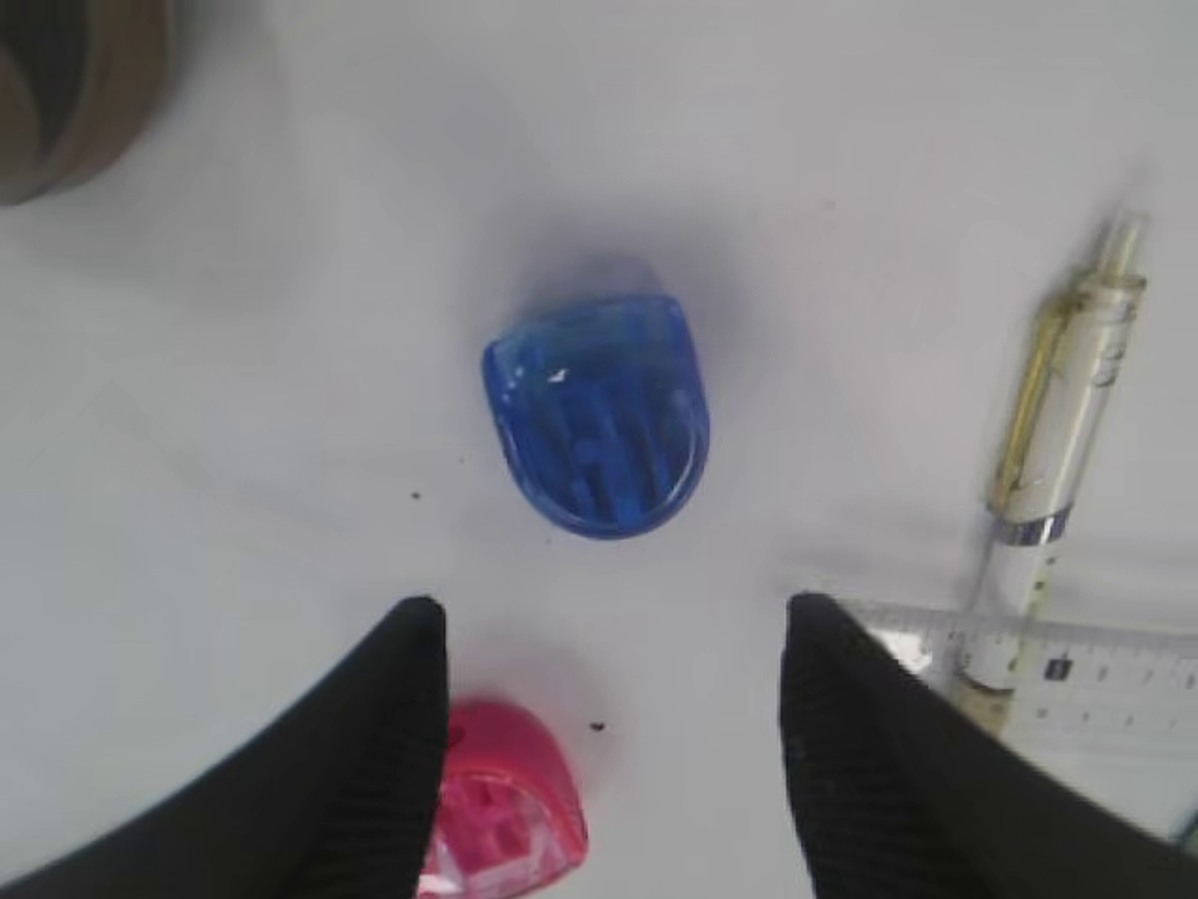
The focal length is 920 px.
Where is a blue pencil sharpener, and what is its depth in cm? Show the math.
Location: (596, 397)
Endpoints: (574, 305), (631, 534)
Span in the image = √((631 - 574)² + (534 - 305)²) = 236 px
Real span ≈ 4.1 cm
Depth = focal length · real span / span in the image = 920 · 4.1 / 236 = 16.0 cm
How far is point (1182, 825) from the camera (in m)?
0.218
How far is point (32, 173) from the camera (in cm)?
12.0
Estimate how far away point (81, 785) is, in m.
0.194
